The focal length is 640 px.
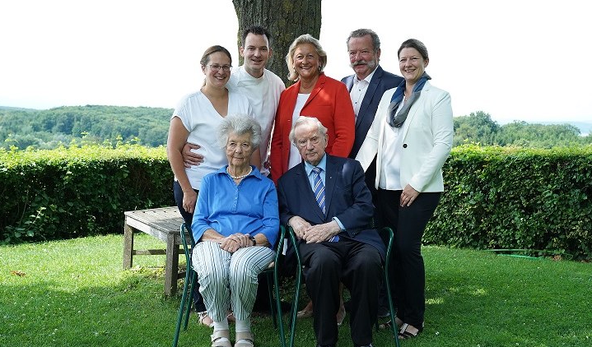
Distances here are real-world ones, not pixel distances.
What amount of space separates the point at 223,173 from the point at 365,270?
44.6 inches

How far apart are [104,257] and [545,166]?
5095 mm

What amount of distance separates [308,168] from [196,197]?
2.65ft

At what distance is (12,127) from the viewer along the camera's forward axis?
70.9 feet

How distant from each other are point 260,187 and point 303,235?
0.43 m

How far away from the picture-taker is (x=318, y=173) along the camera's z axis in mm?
4216

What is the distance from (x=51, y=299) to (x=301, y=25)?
10.2 feet

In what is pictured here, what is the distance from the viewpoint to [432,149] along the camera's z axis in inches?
161

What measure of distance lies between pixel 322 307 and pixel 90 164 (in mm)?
5905

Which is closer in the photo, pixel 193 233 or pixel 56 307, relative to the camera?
pixel 193 233

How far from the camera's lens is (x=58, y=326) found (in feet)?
14.5

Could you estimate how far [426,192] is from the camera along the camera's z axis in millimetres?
4115

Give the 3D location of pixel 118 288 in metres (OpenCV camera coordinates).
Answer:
(-1.55, 1.00, 5.55)

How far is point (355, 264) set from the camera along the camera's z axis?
3847mm

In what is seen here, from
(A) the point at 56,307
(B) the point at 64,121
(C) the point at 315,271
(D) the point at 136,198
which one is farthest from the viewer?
(B) the point at 64,121

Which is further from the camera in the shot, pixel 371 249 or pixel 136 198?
pixel 136 198

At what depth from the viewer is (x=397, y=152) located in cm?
423

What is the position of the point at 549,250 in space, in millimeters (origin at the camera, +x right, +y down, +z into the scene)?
(2968, 901, 7511)

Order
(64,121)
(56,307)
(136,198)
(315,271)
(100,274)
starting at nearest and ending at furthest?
(315,271) < (56,307) < (100,274) < (136,198) < (64,121)

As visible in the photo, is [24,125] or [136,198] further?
[24,125]

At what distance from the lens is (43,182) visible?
8.47 m

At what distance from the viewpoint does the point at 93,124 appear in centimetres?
1985

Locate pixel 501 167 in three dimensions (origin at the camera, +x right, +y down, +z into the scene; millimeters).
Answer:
(2470, -74, 7702)
